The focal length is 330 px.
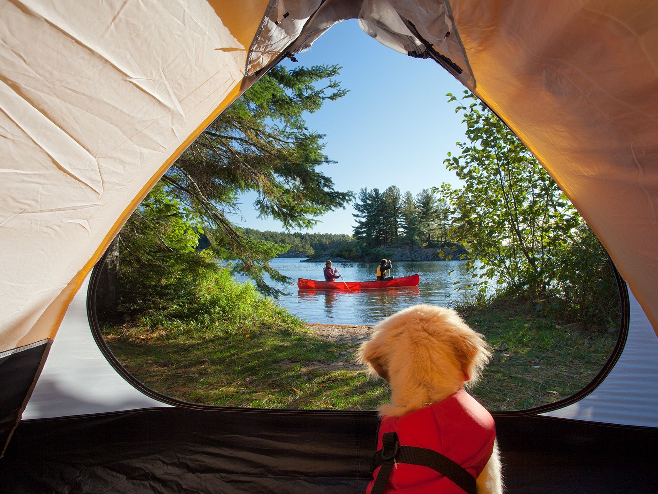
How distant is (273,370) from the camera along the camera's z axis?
12.6 feet

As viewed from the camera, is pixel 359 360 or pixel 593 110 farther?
pixel 359 360

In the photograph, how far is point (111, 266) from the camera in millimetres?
4945

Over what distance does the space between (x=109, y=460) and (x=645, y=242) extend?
2.93 m

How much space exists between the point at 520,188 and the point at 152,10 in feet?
16.0

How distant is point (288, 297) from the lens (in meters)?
12.0

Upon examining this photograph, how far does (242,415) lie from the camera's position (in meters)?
2.14

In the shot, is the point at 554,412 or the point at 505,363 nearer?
the point at 554,412

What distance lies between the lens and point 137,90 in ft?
3.56

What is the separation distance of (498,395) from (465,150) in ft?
10.4

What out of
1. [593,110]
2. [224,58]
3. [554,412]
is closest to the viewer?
[593,110]

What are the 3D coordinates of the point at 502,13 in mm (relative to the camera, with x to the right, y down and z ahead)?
(564, -756, 1048)

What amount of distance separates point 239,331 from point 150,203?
2.56m

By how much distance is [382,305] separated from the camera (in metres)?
10.0

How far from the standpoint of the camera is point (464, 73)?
1.48 m

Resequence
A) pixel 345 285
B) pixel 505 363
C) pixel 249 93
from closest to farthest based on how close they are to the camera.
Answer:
1. pixel 505 363
2. pixel 249 93
3. pixel 345 285

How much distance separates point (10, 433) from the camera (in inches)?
77.2

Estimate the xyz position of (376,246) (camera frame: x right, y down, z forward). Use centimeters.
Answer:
(610, -2, 4207)

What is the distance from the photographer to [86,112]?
3.34 feet

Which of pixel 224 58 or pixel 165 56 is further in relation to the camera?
pixel 224 58

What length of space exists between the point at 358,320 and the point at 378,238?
36.1 m

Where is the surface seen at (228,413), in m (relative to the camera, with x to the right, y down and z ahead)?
(-0.65, 1.09, 2.15)

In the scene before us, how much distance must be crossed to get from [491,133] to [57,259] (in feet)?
15.6
